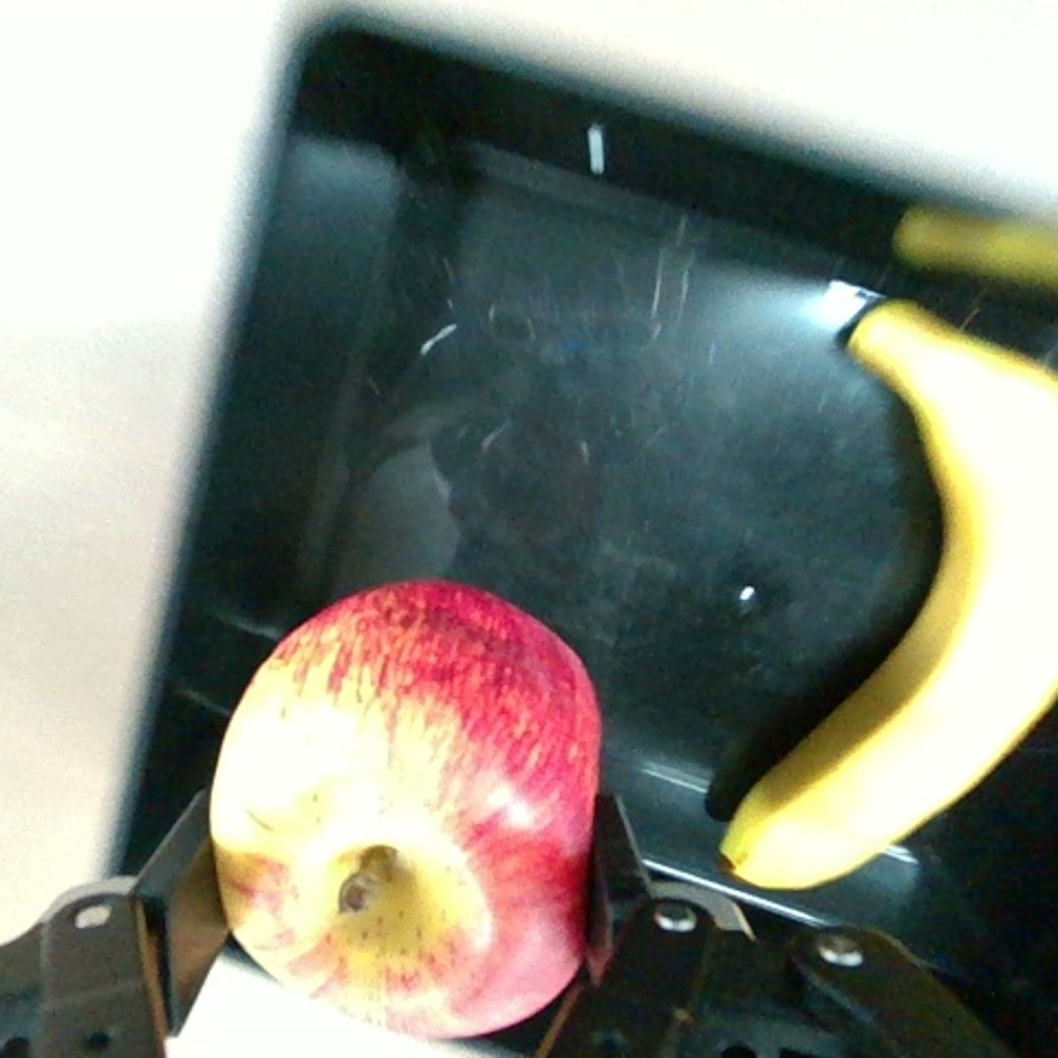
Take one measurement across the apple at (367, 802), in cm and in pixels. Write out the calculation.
Real size ≈ 5.8 cm
Endpoints: (212, 790), (592, 821)
Size in the image = √((592 - 212)² + (821 - 790)²) = 381 px
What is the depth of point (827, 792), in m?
0.265
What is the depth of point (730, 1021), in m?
0.099
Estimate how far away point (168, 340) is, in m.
0.298
